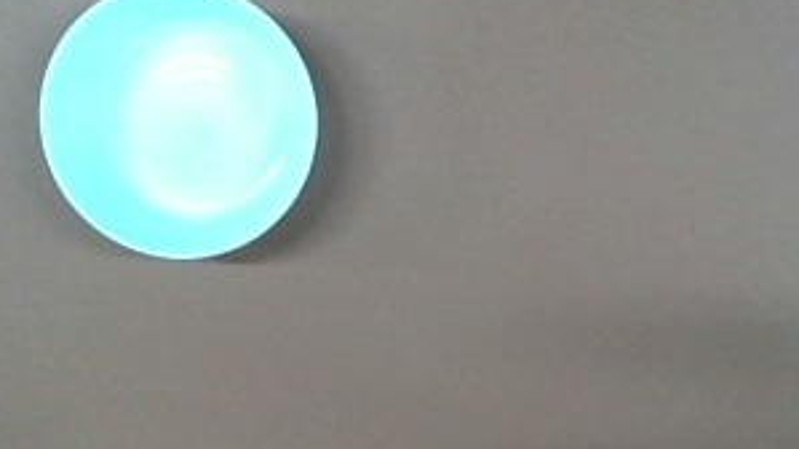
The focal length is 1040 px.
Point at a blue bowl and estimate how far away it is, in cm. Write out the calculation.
Pixel: (180, 121)
Edges: (51, 56), (307, 184)
Apparent span = √((307 − 51)² + (184 − 56)²) = 286 px
Physical span ≈ 12.3 cm
Depth = focal length × physical span ÷ apparent span = 1040 × 12.3 ÷ 286 = 44.7 cm
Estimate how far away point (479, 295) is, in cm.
50.6
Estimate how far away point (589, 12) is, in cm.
48.6
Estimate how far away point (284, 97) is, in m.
0.473
